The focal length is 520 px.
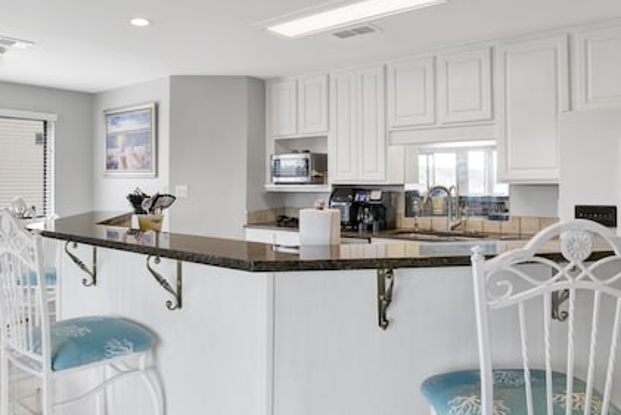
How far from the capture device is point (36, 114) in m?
5.25

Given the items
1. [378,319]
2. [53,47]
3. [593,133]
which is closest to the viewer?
[378,319]

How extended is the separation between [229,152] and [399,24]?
215cm

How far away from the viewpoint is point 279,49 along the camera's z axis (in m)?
3.91

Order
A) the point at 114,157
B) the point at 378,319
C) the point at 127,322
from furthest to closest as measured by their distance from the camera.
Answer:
the point at 114,157 > the point at 127,322 > the point at 378,319

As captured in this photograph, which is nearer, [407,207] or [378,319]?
[378,319]

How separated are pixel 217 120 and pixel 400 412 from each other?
3793mm

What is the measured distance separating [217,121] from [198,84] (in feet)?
1.29

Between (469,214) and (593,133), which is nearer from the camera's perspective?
(593,133)

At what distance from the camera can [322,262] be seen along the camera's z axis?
1396 mm

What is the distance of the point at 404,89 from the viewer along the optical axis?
4123 millimetres

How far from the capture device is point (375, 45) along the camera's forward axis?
3.82 meters

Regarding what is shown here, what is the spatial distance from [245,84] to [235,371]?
3.71 metres

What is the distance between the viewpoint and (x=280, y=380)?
144 centimetres

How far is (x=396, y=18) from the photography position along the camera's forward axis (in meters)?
3.22

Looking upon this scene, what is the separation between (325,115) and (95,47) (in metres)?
1.98

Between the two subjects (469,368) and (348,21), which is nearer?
(469,368)

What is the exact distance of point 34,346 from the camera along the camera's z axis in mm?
1658

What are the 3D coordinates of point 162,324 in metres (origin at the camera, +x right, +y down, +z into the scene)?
(-0.53, 0.41, 1.82)

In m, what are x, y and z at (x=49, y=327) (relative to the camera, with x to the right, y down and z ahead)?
(-0.87, 0.40, 1.70)

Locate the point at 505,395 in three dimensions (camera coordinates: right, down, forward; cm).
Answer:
(50, 48, 138)

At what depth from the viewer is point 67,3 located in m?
2.83

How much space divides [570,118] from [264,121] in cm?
274
